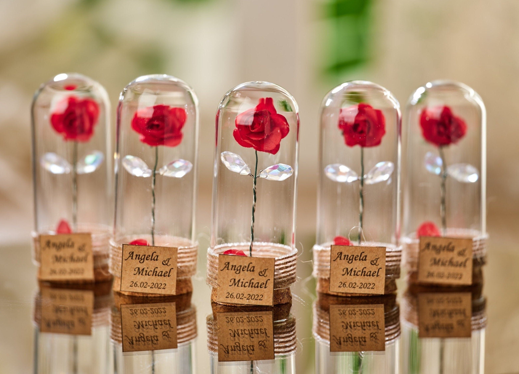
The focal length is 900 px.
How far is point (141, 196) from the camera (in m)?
0.399
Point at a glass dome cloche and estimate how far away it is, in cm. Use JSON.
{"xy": [255, 181], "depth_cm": 37.5}
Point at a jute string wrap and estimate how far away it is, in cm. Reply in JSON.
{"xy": [258, 251], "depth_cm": 38.5}
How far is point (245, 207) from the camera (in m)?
0.386
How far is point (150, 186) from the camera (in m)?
0.397
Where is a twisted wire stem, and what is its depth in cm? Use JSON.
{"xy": [253, 208], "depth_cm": 37.5}
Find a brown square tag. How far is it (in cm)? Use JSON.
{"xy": [149, 269], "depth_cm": 37.6}
